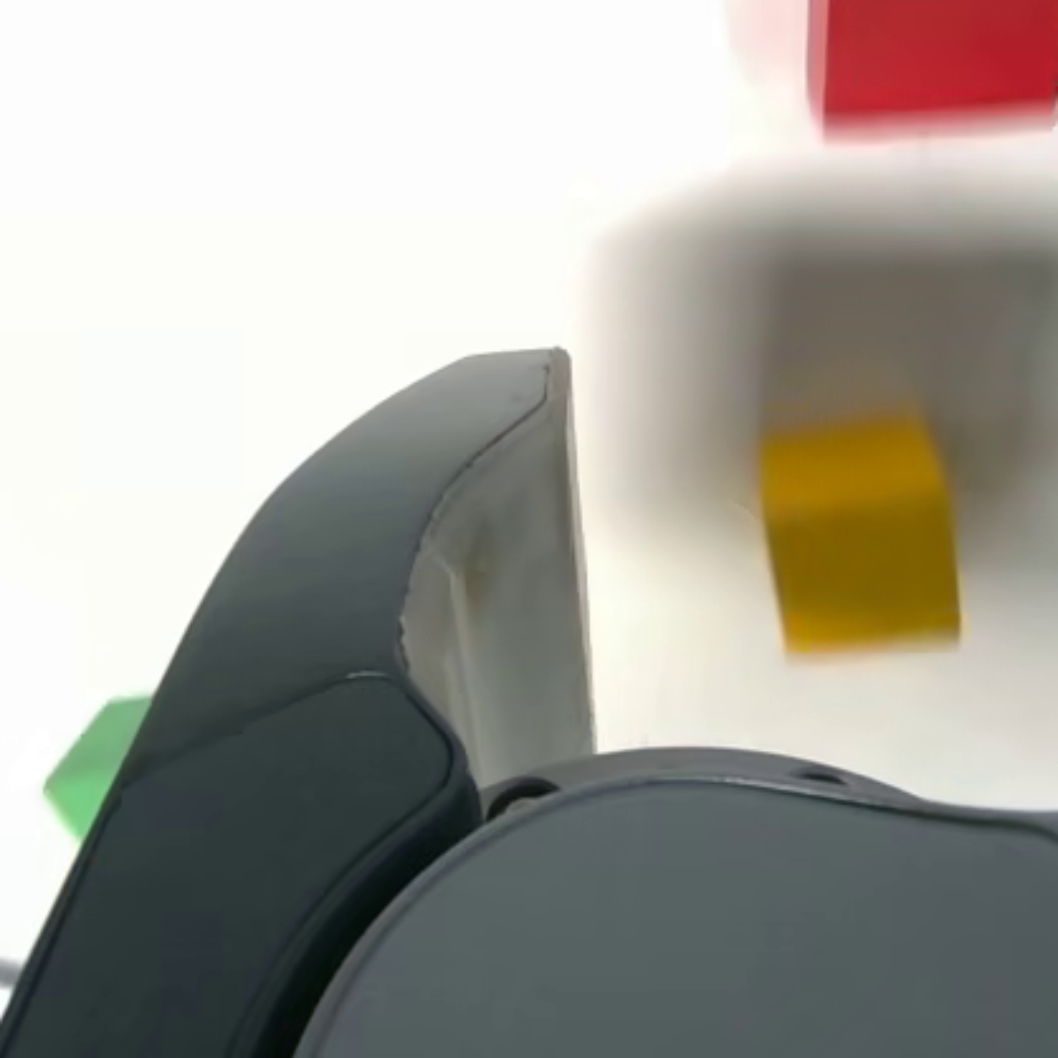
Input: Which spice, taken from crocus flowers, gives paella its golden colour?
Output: Saffron
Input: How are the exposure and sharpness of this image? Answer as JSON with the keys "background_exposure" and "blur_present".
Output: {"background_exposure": "overexposed", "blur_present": true}
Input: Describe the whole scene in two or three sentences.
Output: A dark grey gripper finger and rounded grey body fill the lower and left parts of the view. A yellow block sits to the right of the finger, a red block is cut off at the top right, and a green block is partly hidden behind the gripper at the left. The background is a plain, very bright white surface with a soft grey shadow around the yellow block.
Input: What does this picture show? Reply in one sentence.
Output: A close-up view from a robot's gripper shows its dark grey finger over a bright white surface with red, yellow and green blocks around it.
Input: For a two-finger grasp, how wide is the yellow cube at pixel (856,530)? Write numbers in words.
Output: Four centimetres
